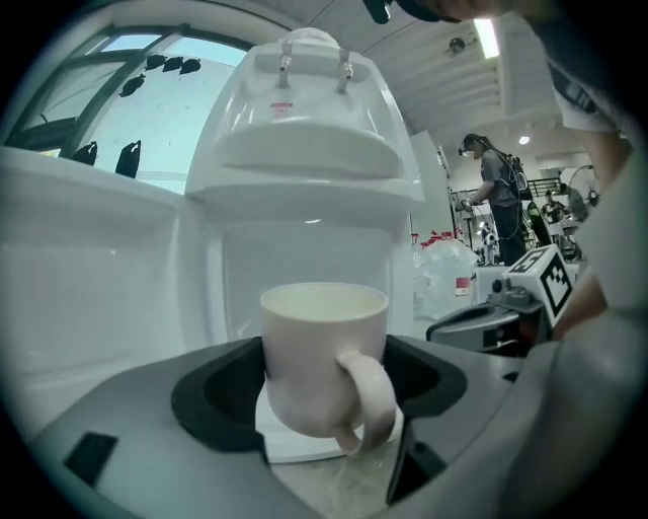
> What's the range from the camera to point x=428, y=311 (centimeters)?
70.9 centimetres
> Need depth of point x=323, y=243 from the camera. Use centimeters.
19.4 centimetres
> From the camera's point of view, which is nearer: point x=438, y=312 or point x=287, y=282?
point x=287, y=282
